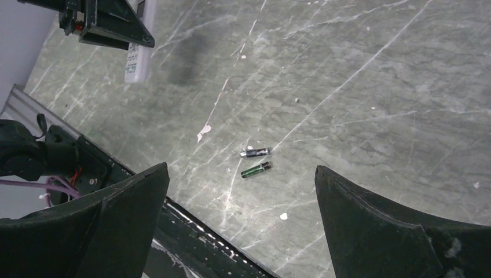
Q1. Name the horizontal side of the gripper, as seen in the picture, where the dark blackish-green cylindrical battery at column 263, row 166 is.
(A) left
(B) right
A1. (B) right

Q2. Camera stays still; the white remote control moves. Right or left to be horizontally centred?
(A) left
(B) right
A2. (B) right

Q3. Does the white remote control need to move down or up in the image so that it reaches the dark blackish-green cylindrical battery?
(A) up
(B) down
A3. (B) down

